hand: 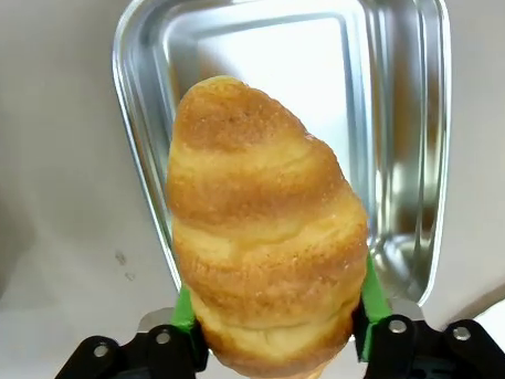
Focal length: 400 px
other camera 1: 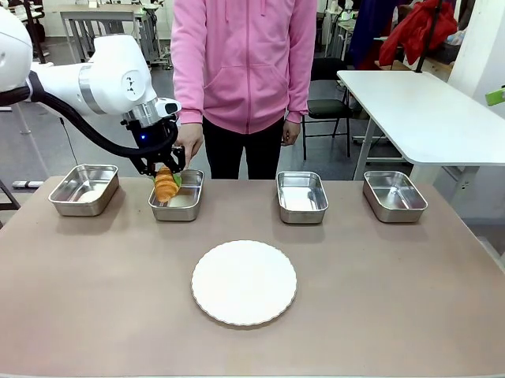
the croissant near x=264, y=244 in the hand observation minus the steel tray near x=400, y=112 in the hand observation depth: -9.0 cm
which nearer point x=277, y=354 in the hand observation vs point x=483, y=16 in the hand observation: point x=277, y=354 in the hand observation
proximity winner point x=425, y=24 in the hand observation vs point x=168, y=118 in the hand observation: point x=425, y=24 in the hand observation
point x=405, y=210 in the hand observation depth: 20.5 cm
